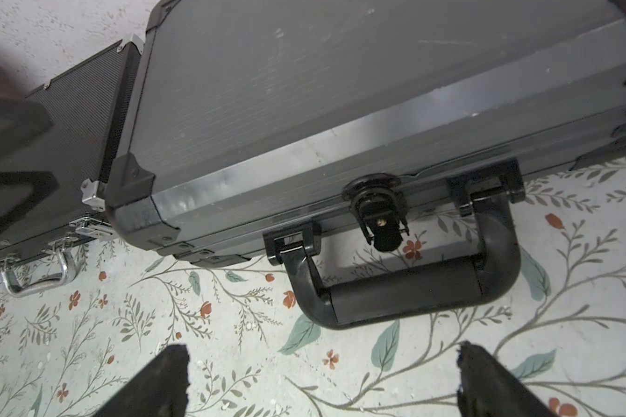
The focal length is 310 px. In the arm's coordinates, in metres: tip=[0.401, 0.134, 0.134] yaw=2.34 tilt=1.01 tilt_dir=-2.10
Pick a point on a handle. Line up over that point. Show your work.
Handle: at (466, 280)
Where the gripper would land: (401, 367)
Offset right in the image ≈ 0.045 m
Offset up in the image ≈ 0.040 m
Image right, in the arm's axes = (cos(yaw), sin(yaw)) = (cos(2.34), sin(2.34)) = (-0.696, 0.718)
Image up, in the arm's axes = (-sin(yaw), cos(yaw)) = (-0.718, -0.696)
Move = offset right * image right + offset up * image up = 0.045 * (-0.696, 0.718) + 0.040 * (-0.718, -0.696) = (-0.060, 0.004) m
New position = tip + move = (0.401, 0.134) + (-0.060, 0.004) = (0.341, 0.138) m
Length of the move = sqrt((-0.060)^2 + 0.004^2) = 0.060 m
Lined up already (within 0.02 m)? 0.060 >= 0.02, so no
